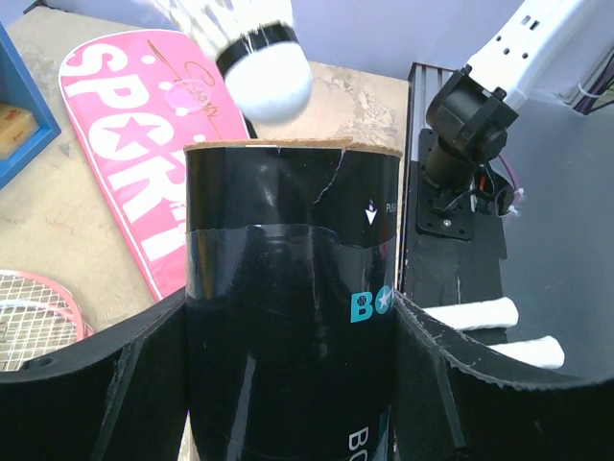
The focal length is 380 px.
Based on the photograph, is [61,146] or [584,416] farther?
[61,146]

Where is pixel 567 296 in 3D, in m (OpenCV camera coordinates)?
(0.293, 0.072, 0.425)

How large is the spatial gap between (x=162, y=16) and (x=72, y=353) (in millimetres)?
798

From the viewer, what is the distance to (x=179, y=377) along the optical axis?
0.109m

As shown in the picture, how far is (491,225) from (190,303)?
45.5 cm

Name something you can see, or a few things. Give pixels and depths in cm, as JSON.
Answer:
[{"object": "black tube", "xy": [287, 317], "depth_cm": 9.5}]

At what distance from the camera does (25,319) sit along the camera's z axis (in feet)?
1.135

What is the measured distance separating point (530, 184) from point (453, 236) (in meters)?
0.171

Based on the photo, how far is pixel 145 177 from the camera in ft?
1.474

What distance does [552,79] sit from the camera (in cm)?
65.3

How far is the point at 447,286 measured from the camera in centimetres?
41.9

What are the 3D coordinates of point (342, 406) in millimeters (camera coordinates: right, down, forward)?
(8, 47, 101)

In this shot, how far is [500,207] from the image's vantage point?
1.631 ft

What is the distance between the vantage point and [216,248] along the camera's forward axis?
0.319 ft

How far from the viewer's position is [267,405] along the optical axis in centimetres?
9.8

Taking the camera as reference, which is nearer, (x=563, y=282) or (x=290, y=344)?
(x=290, y=344)

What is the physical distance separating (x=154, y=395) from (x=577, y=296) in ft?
1.578

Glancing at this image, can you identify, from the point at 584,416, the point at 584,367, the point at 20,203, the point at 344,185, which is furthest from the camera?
the point at 20,203
